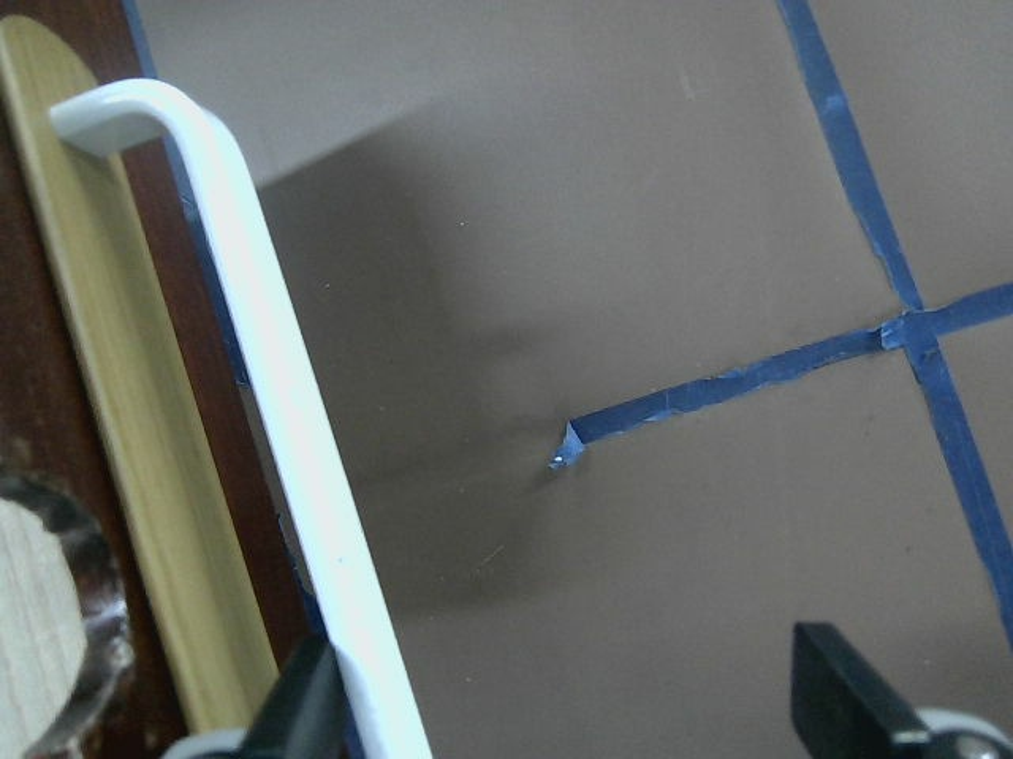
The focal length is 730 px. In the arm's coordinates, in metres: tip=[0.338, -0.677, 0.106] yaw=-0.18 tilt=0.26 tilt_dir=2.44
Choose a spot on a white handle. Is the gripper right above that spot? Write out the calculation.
White handle: pixel (132, 111)
Where the gripper would land: (611, 552)
Error right in the image ≈ -0.088 m
Error up in the image ≈ 0.118 m
Image right, in the arm's axes = (cos(yaw), sin(yaw)) = (cos(-0.18), sin(-0.18)) = (0.984, -0.179)
Image up, in the arm's axes = (-sin(yaw), cos(yaw)) = (0.179, 0.984)
Move = error right · image right + error up · image up = -0.088 · (0.984, -0.179) + 0.118 · (0.179, 0.984) = (-0.065, 0.132) m
Goal = tip + move = (0.338, -0.677) + (-0.065, 0.132) = (0.273, -0.545) m
Length of the move = √((-0.065)² + 0.132²) = 0.147 m
Lined up (within 0.02 m)? 0.147 ≥ 0.02, so no
